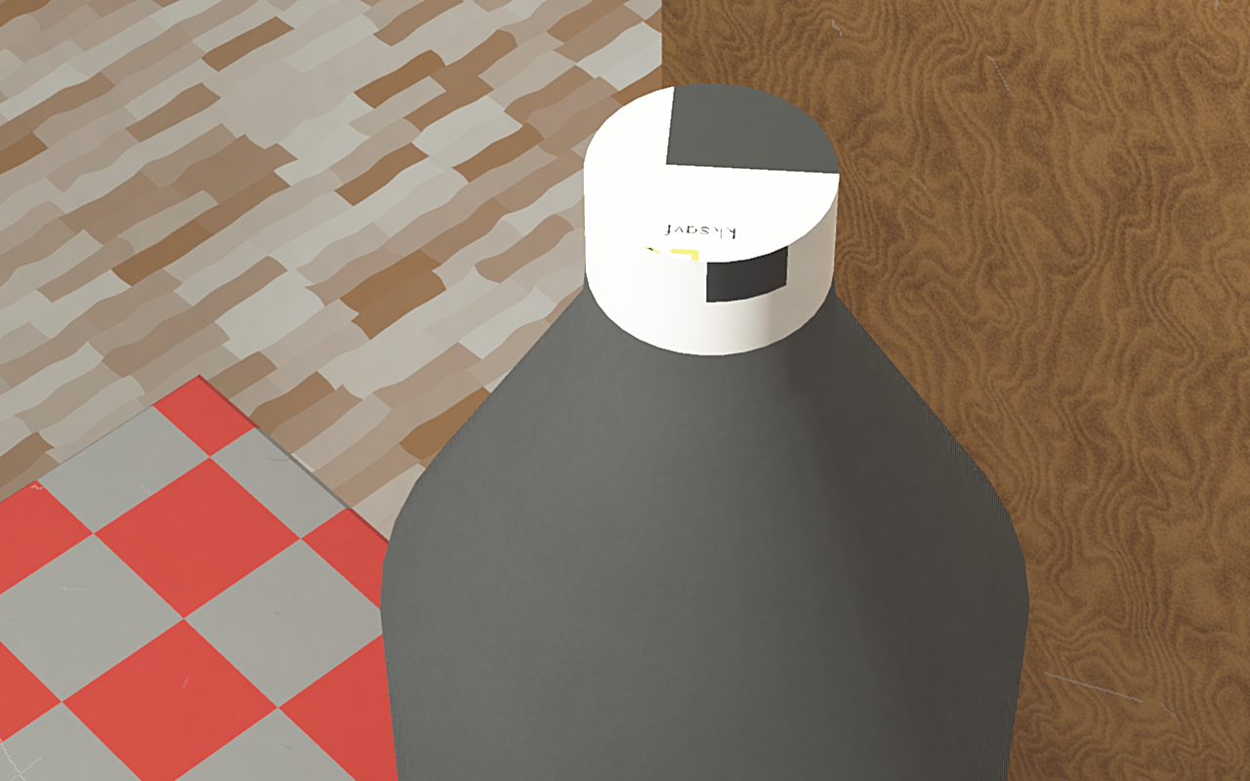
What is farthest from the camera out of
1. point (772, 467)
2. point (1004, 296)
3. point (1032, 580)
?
point (1032, 580)

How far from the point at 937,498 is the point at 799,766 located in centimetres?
3.9

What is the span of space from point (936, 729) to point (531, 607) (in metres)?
0.055

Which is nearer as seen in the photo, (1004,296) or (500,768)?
(500,768)

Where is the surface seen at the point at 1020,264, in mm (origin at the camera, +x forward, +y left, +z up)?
(790, -96, 31)

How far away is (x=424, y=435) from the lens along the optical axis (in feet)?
6.402

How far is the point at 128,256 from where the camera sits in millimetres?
2053

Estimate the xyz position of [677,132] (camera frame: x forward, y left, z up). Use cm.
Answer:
(38.7, -0.6, 3.1)

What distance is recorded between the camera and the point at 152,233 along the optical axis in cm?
206.6

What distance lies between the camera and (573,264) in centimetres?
204.5

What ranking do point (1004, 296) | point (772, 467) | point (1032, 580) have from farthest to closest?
point (1032, 580) → point (1004, 296) → point (772, 467)

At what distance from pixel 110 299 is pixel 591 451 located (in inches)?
65.39

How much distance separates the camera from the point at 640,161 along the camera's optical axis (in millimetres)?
384

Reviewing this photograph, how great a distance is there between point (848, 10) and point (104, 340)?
1274 millimetres

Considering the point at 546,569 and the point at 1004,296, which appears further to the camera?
the point at 1004,296

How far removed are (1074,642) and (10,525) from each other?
0.287 meters

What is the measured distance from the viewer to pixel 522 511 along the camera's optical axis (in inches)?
16.10

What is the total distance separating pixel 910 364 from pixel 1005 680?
427mm

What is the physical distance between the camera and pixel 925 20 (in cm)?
76.7

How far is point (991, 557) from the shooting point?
43.0 centimetres

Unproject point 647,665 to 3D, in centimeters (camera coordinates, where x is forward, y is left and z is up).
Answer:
(40.4, -0.3, -3.4)

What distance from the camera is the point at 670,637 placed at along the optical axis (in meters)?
0.402

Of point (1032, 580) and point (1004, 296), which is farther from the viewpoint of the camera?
point (1032, 580)
